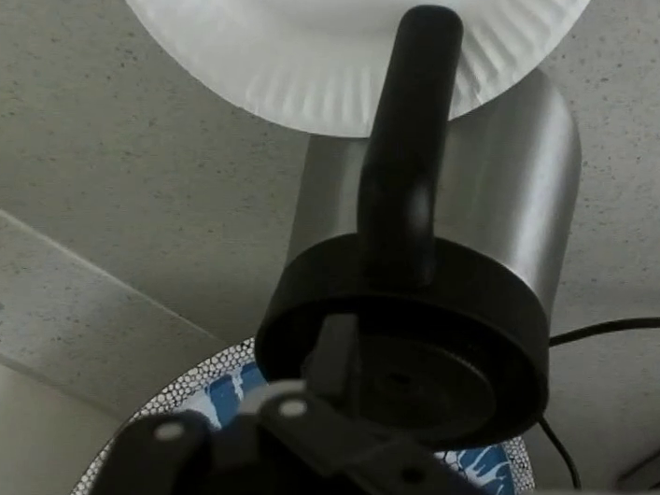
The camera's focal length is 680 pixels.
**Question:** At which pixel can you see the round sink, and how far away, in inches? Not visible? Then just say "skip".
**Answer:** skip

**Question:** The point at (583, 304) or the kettle at (521, 166): which one is nearer the camera? Not visible? Then just say "skip".
**Answer:** Of the kettle at (521, 166) and the point at (583, 304), the one nearer the lens is the kettle at (521, 166).

**Question:** From this vantage point, how far off is the point at (451, 153)?
**Answer:** From where the picture was taken, the point at (451, 153) is about 12.1 inches away.

